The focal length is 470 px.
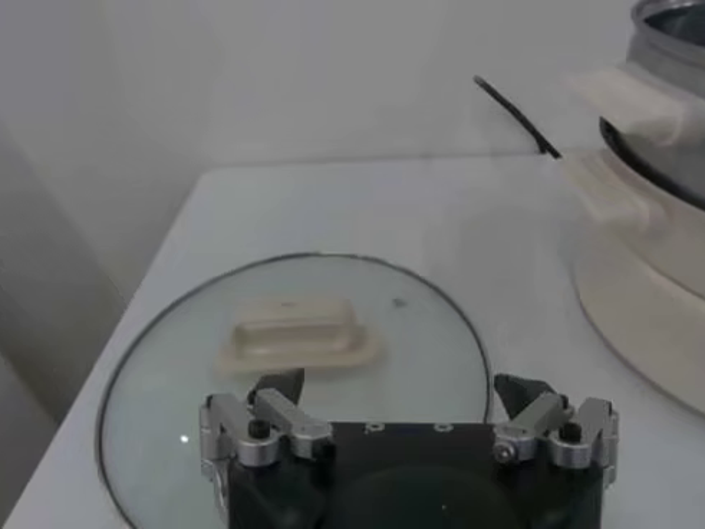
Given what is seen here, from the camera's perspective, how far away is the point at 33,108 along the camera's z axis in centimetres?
57.5

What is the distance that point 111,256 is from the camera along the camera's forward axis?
27.95 inches

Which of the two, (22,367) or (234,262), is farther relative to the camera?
(22,367)

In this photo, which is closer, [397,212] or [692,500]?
[692,500]

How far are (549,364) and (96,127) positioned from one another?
1.884 ft

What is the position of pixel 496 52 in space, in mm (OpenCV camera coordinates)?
(167, -245, 537)

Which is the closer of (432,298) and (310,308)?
(310,308)

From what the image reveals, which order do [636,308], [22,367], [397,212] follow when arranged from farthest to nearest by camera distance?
[22,367]
[397,212]
[636,308]

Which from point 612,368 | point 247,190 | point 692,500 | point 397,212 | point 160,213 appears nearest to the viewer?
point 692,500

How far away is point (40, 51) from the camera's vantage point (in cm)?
53.6

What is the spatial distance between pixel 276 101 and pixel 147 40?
151mm

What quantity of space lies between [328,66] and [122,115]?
10.08 inches

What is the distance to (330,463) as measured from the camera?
145 millimetres

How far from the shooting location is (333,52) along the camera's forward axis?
539 mm

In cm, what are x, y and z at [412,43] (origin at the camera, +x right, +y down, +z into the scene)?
(6.9, -25.0, 53.2)

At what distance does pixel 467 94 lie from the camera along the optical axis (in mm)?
569

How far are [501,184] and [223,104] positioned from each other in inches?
13.78

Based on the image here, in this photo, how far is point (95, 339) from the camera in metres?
0.818

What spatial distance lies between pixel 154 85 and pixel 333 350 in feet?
1.355

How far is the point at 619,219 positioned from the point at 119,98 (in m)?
0.551

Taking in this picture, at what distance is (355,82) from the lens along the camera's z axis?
1.837ft

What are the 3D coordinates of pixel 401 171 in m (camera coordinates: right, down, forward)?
(0.063, -0.117, 0.598)

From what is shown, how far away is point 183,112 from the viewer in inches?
22.88
